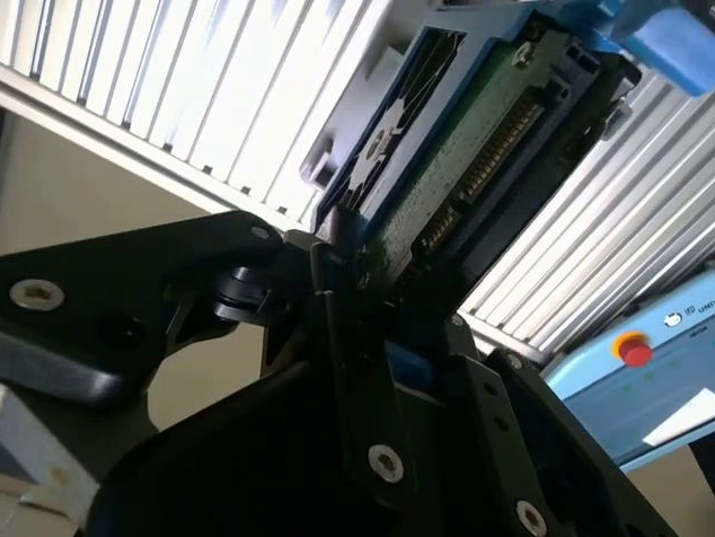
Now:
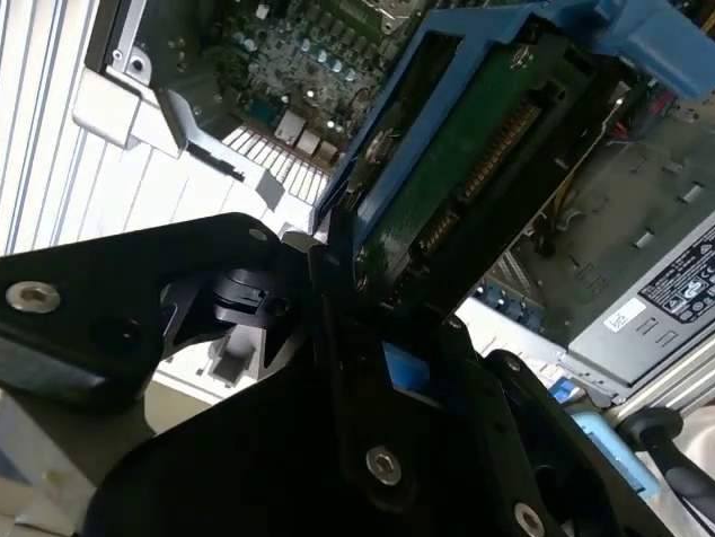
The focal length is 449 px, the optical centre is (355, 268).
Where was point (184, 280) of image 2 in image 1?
on the gripper
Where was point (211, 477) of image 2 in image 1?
on the gripper
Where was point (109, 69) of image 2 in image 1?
out of view
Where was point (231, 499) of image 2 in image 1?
on the gripper
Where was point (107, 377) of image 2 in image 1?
on the gripper
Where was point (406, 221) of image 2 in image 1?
moved
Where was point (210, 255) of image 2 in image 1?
on the gripper
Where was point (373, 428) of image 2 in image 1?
on the gripper
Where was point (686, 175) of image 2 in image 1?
out of view
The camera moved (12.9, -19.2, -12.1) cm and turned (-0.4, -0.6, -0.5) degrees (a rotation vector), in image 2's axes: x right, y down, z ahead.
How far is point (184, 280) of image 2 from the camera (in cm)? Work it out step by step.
Same point in image 1: it moves with the camera, so can't triangulate
Depth by eye ~ 8.8 cm
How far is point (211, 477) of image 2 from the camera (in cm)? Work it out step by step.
Same point in image 1: it moves with the camera, so can't triangulate
Depth by eye ~ 6.1 cm
